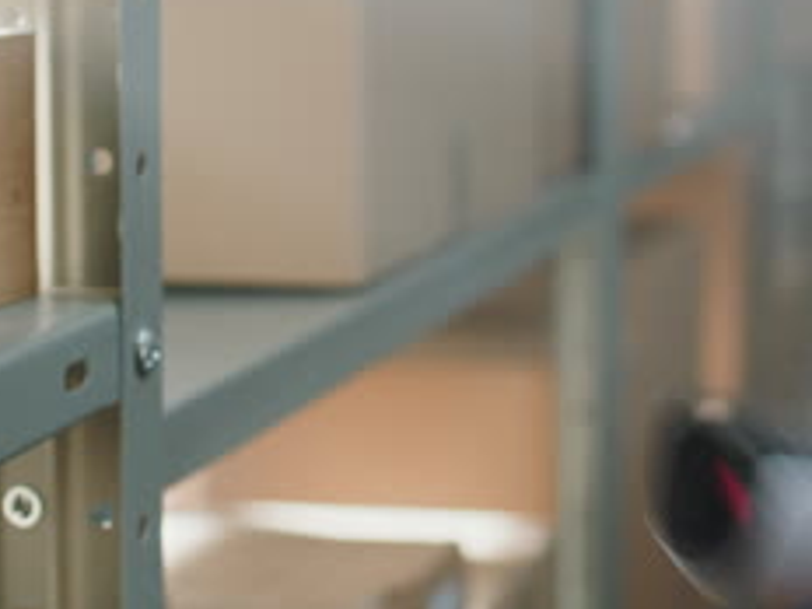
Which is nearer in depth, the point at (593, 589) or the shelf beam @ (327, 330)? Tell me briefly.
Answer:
Looks like the shelf beam @ (327, 330).
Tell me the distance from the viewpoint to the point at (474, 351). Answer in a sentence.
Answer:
The camera is 9.0 feet from the point at (474, 351).
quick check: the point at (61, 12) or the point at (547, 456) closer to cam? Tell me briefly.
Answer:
The point at (61, 12), I think.
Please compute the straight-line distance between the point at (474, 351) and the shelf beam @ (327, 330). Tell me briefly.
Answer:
Best guess: 2.5 feet.
